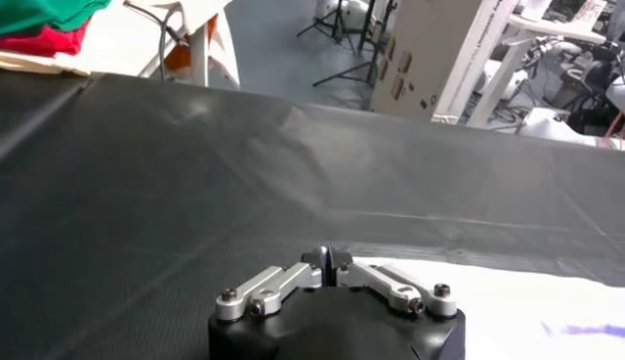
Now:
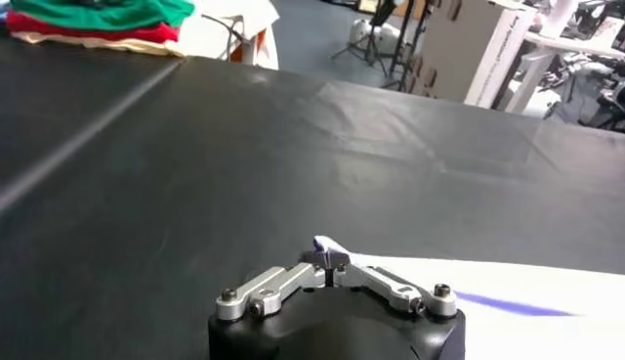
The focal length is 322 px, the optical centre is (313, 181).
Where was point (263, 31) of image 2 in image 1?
[213, 17]
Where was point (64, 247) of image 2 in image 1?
out of view
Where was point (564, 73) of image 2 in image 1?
[536, 53]
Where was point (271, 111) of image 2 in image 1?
[214, 168]
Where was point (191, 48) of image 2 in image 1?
[105, 56]
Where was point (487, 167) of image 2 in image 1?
[517, 239]
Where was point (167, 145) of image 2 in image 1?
[26, 271]
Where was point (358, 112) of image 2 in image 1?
[338, 155]
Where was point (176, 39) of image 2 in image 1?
[74, 49]
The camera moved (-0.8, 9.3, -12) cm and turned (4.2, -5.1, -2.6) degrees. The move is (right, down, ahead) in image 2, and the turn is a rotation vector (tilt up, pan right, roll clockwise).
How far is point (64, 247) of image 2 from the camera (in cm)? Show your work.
In image 1: out of view, so can't triangulate
Estimated depth ≈ 21.1 cm
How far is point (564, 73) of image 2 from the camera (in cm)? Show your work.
In image 1: (536, 53)
Lens distortion: small
Without the rotation = (536, 53) rotated by (-4.2, 5.1, 2.6) degrees = (580, 83)
Disparity in x = 580 - 564 = 16 px
Pixels from centre = 580 - 313 = 267 px
Depth = (focal length × move right - pixels from centre × move ahead) / disparity = (322 × (-0.8) - 267 × (-12)) / 16 = (-257.6 - (-3204)) / 16 = 2946.4 / 16 = 184.2 cm
